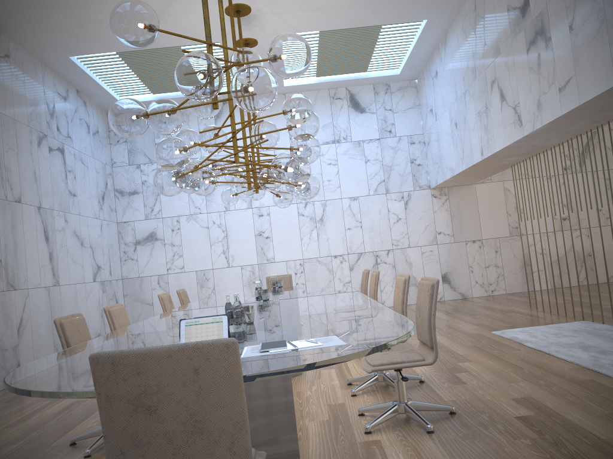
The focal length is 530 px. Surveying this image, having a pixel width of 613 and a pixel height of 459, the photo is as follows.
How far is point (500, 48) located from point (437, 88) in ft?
10.4

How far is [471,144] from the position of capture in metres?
8.87

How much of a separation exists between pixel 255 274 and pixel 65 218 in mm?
4125

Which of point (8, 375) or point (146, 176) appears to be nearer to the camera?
point (8, 375)

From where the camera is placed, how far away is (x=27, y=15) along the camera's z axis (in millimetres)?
7329

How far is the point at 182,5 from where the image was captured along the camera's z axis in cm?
752

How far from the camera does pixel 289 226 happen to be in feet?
38.6

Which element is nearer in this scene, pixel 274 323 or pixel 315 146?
pixel 274 323

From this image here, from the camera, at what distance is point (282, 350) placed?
2.32m

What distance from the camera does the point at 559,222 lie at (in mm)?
11813

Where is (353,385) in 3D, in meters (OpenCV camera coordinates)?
(0.44, 1.47, 4.99)

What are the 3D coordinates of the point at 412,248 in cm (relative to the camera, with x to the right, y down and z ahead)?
(235, 42, 1175)

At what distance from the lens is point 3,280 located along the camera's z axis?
7.06m

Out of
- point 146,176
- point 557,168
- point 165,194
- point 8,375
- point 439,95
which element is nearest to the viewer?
point 8,375

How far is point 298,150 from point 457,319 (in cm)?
507

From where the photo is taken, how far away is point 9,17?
7313 mm

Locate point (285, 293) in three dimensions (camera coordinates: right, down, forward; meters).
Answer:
(-0.26, 0.80, 6.61)

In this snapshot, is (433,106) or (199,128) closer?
(433,106)

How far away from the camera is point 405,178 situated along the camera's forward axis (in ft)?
38.9

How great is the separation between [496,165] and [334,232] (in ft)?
12.8

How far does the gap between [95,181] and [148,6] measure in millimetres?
8330

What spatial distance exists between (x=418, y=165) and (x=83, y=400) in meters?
8.54

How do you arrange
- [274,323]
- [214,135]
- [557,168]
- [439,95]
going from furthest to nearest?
[439,95] → [557,168] → [214,135] → [274,323]
